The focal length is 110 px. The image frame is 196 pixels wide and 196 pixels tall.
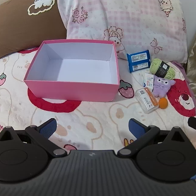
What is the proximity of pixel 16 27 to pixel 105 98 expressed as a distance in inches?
22.67

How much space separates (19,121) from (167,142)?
41.1 cm

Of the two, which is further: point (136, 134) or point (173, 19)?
point (173, 19)

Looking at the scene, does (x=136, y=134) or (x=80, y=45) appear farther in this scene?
(x=80, y=45)

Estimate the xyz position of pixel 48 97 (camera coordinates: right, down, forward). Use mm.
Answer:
(-175, -1, 369)

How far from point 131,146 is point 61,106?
0.335 meters

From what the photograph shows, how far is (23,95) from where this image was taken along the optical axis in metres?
0.373

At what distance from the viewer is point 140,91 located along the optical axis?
384 millimetres

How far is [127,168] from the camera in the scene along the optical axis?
49 millimetres

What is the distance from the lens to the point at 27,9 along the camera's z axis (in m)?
0.344

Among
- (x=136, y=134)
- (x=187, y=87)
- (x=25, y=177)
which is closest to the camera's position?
(x=25, y=177)

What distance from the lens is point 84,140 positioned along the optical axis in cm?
31.7

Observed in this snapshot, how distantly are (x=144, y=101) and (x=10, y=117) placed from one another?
0.487 metres

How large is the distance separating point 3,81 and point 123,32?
23.93 inches

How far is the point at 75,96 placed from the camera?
0.359 meters

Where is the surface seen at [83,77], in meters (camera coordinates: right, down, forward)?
(-0.056, -0.080, 0.429)

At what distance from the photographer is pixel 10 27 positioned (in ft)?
1.217

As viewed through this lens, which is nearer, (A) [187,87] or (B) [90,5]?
(B) [90,5]

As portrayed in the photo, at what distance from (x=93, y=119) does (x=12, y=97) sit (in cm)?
33.8

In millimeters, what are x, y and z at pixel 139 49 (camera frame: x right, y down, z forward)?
(192, -216, 452)

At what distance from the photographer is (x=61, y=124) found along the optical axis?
0.334 m

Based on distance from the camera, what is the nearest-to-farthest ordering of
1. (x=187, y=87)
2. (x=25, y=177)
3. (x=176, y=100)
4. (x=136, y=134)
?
1. (x=25, y=177)
2. (x=136, y=134)
3. (x=176, y=100)
4. (x=187, y=87)

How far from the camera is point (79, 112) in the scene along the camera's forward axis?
1.191 feet
